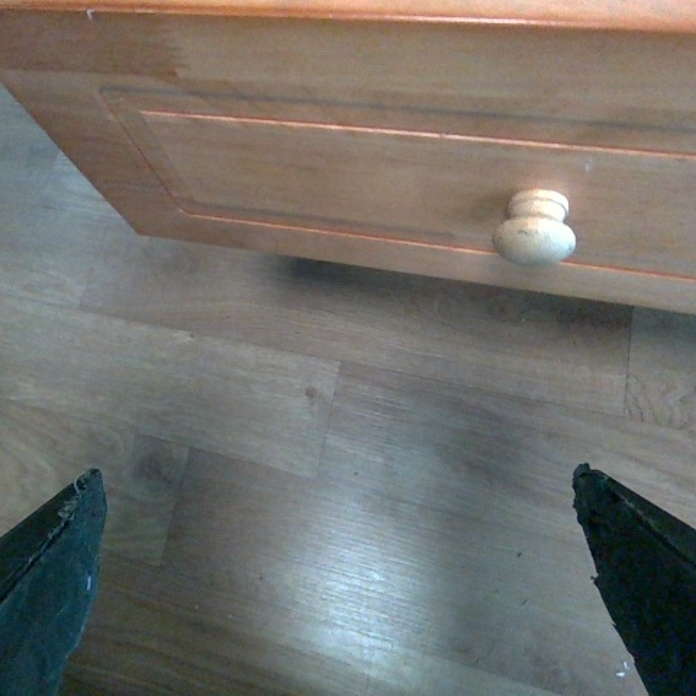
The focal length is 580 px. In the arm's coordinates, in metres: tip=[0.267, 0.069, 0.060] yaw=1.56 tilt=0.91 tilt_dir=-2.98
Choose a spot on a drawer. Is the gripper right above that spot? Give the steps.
Drawer: at (369, 173)
Spot straight below the gripper: (396, 559)
Error right in the picture: about 0.007 m, ignoring height (the point only appears left of the landing spot because of the viewpoint)
Error up in the picture: about 0.113 m
Picture right, in the arm's axes = (cos(yaw), sin(yaw)) = (cos(1.56), sin(1.56)) = (0.011, 1.000)
Picture up, in the arm's axes = (-sin(yaw), cos(yaw)) = (-1.000, 0.011)
Move = error right * picture right + error up * picture up = 0.007 * (0.011, 1.000) + 0.113 * (-1.000, 0.011) = (-0.113, 0.008) m
Goal = tip + move = (0.267, 0.069) + (-0.113, 0.008) = (0.154, 0.077) m
Length of the move = sqrt((-0.113)^2 + 0.008^2) = 0.113 m
Lined up (within 0.02 m)? 0.113 >= 0.02, so no
